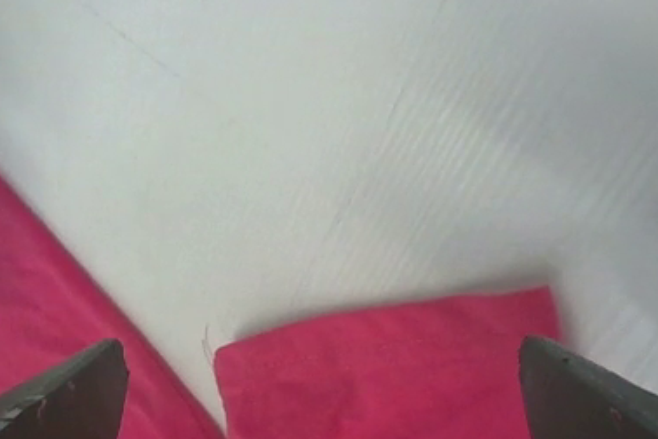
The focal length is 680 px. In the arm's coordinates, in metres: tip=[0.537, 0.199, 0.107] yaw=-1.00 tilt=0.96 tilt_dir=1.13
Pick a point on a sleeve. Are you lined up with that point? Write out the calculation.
Sleeve: pixel (413, 408)
Spot straight below the gripper: (481, 305)
Error right in the picture ~ -0.026 m
Error up in the picture ~ -0.040 m
Picture right, in the arm's axes = (cos(yaw), sin(yaw)) = (cos(-1.00), sin(-1.00)) = (0.540, -0.841)
Picture up, in the arm's axes = (-sin(yaw), cos(yaw)) = (0.841, 0.540)
Move = error right * picture right + error up * picture up = -0.026 * (0.540, -0.841) + (-0.040) * (0.841, 0.540) = (-0.048, 0.000) m
Target = tip + move = (0.537, 0.199) + (-0.048, 0.000) = (0.489, 0.199) m
Distance to move = sqrt((-0.048)**2 + 0.000**2) = 0.048 m
Lined up (within 0.02 m)? 0.048 >= 0.02, so no
